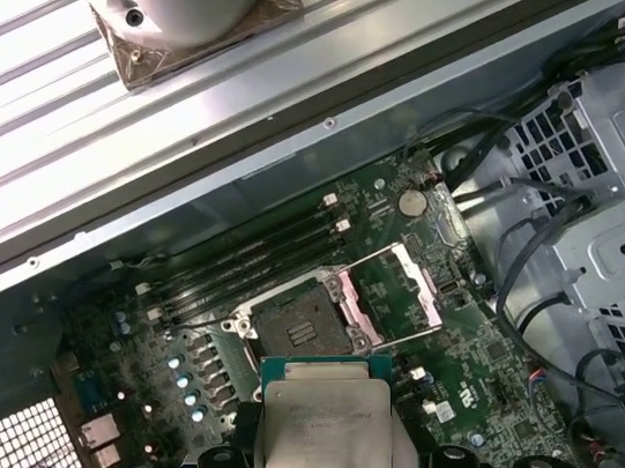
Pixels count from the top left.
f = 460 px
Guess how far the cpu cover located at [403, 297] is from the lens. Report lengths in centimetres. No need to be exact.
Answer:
33 centimetres
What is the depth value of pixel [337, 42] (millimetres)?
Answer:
378 millimetres
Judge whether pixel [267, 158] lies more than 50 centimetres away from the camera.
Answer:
No
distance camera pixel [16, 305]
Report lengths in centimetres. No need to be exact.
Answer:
25 centimetres
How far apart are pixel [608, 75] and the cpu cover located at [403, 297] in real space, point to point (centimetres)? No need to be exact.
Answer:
19 centimetres
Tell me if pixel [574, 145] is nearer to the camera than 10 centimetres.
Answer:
No
